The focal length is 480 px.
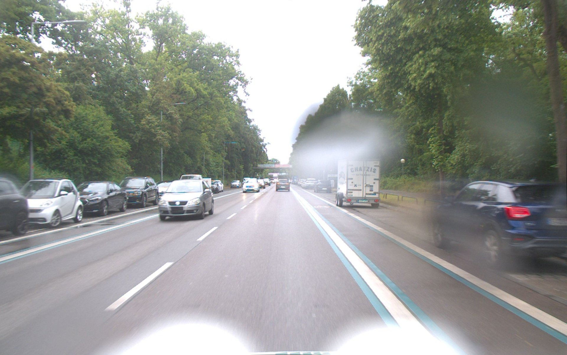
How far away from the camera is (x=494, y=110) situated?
28873 millimetres

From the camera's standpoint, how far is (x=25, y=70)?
17.9 m

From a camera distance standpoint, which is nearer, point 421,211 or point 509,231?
point 509,231

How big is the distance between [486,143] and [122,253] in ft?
87.2

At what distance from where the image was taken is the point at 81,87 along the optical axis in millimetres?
29383

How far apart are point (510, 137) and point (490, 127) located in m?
2.44

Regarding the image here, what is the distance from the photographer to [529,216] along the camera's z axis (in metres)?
7.79

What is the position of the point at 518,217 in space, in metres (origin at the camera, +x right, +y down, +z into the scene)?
(3.73, 0.67, 7.73)

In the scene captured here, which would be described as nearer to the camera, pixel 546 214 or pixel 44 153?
pixel 546 214

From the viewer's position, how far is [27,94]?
1949cm

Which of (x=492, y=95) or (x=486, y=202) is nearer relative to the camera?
(x=486, y=202)

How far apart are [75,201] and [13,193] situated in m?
3.86

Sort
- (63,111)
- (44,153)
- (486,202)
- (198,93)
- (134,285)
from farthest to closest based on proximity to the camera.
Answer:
(198,93)
(44,153)
(63,111)
(486,202)
(134,285)

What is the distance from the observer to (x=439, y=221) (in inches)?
437

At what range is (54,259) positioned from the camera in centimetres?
910

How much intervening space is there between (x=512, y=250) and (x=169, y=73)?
147 feet

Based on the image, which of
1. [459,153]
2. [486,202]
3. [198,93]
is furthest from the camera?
[198,93]

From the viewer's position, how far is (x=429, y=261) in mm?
8851

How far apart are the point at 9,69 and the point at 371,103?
3285cm

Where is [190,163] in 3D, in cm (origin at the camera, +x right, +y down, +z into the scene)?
(-1107, -117, 5422)

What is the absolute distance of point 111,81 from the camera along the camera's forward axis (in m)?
37.3

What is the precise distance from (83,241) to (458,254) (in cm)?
882

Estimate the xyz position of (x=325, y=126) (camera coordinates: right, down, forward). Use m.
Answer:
(4.41, -5.38, 56.16)
